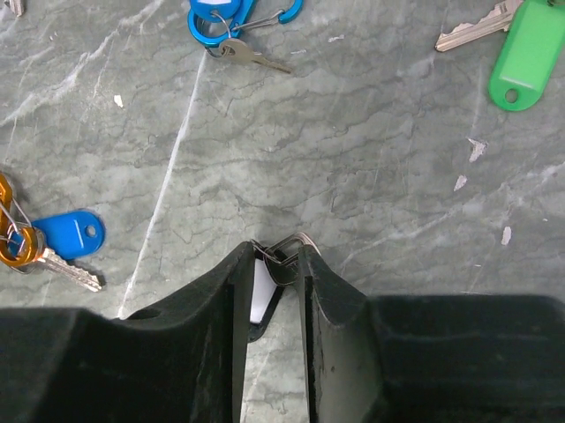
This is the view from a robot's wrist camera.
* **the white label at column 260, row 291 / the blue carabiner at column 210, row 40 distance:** 11.4 centimetres.
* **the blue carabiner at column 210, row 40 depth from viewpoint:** 14.9 centimetres.
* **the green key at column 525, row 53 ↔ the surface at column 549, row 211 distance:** 6.9 centimetres.
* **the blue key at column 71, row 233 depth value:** 16.6 centimetres.
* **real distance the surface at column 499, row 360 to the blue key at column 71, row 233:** 18.4 centimetres.
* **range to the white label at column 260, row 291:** 16.4 centimetres.
